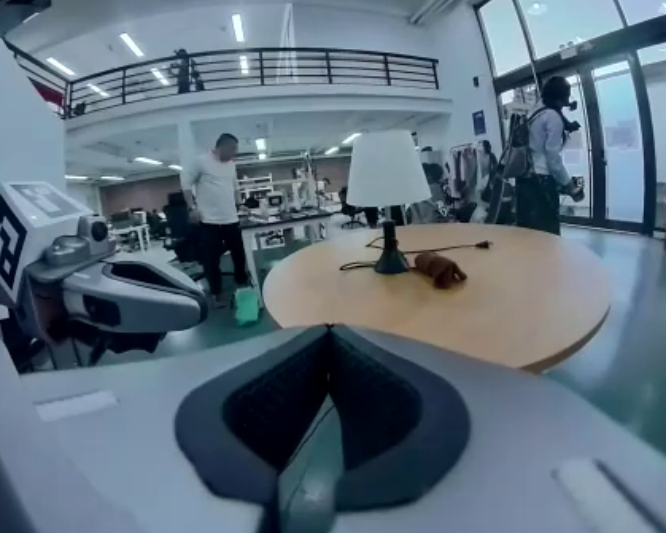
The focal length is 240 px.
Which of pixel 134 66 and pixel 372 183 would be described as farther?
pixel 134 66

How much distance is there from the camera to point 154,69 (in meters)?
2.69

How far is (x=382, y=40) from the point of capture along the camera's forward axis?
344.4cm

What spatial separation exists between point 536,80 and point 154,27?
6961 mm

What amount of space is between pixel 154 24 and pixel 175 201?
385.9 cm

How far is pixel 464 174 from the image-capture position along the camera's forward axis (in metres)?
3.95

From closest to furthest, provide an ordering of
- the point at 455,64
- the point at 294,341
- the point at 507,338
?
the point at 294,341
the point at 507,338
the point at 455,64

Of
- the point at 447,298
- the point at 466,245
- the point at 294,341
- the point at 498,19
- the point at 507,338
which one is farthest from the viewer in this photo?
the point at 498,19

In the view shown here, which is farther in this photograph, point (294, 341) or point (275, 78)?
point (275, 78)

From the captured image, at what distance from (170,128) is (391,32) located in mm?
4817

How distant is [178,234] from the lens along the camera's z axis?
265.1 centimetres

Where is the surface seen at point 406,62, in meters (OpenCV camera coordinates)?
(1.555, -4.081, 3.665)

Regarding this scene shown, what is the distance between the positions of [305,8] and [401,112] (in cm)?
291.1

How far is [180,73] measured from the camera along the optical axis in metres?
2.87

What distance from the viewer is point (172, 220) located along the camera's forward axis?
2.61 meters

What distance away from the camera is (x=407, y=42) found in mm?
3532

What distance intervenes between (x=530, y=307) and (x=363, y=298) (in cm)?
31.7

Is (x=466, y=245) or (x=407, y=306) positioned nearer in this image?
(x=407, y=306)

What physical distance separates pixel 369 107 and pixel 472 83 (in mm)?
2115

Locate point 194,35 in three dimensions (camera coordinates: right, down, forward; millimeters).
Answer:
(-2758, -4273, 2863)

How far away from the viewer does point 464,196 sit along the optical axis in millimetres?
4123

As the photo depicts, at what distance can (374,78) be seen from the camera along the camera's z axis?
3673 mm

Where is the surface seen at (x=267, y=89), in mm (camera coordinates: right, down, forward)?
(-1097, -2842, 3159)
